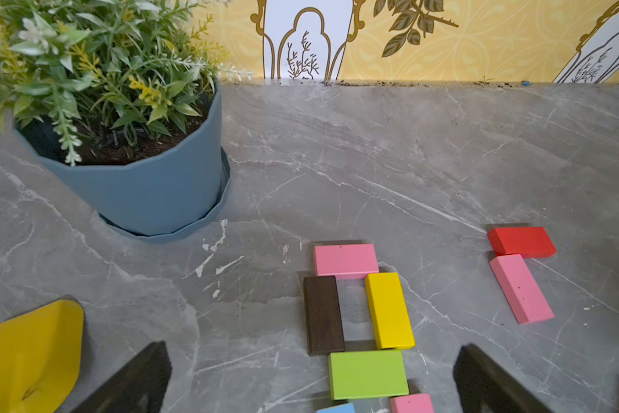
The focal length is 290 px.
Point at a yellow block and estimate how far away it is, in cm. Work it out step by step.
Pixel: (387, 304)
Edge pixels: (371, 314), (406, 308)
Apparent size = √((406 − 371)² + (314 − 308)²) = 36 px
True size ≈ 3.3 cm
Distance = focal length × true size / apparent size = 290 × 3.3 / 36 = 26.6 cm
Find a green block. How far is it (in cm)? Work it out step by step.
Pixel: (367, 374)
Edge pixels: (329, 376), (405, 372)
Apparent size = √((405 − 329)² + (376 − 372)²) = 76 px
True size ≈ 6.1 cm
Distance = focal length × true size / apparent size = 290 × 6.1 / 76 = 23.3 cm
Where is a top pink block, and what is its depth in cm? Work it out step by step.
Pixel: (346, 262)
Edge pixels: (315, 263), (376, 260)
Apparent size = √((376 − 315)² + (263 − 260)²) = 61 px
True size ≈ 6.0 cm
Distance = focal length × true size / apparent size = 290 × 6.0 / 61 = 28.5 cm
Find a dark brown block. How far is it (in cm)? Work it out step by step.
Pixel: (325, 339)
Edge pixels: (305, 316), (340, 313)
Apparent size = √((340 − 305)² + (316 − 313)²) = 35 px
True size ≈ 3.0 cm
Distance = focal length × true size / apparent size = 290 × 3.0 / 35 = 24.9 cm
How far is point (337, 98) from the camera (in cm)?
44.5
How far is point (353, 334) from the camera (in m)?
0.260
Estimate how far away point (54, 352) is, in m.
0.212
